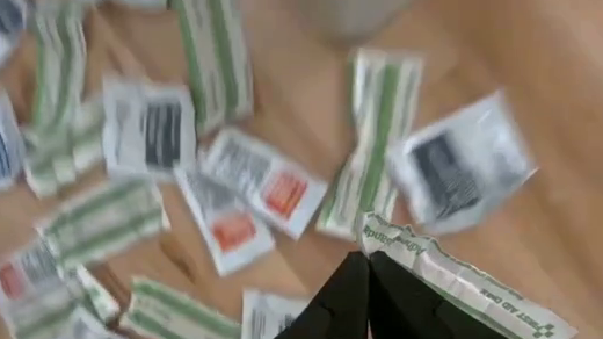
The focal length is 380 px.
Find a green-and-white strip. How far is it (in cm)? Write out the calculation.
Location: (386, 72)
Edge pixels: (350, 239), (391, 54)
Apparent size = √((391 - 350)² + (239 - 54)²) = 189 px
Physical size ≈ 9.0 cm
Distance = focal length × physical size / apparent size = 380 × 9.0 / 189 = 18.1 cm
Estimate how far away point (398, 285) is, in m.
0.08
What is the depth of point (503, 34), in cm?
16.3
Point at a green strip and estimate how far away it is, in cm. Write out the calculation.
Location: (205, 317)
Edge pixels: (137, 284), (240, 334)
Apparent size = √((240 - 137)² + (334 - 284)²) = 114 px
Physical size ≈ 6.7 cm
Distance = focal length × physical size / apparent size = 380 × 6.7 / 114 = 22.3 cm
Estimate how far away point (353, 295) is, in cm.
7.6
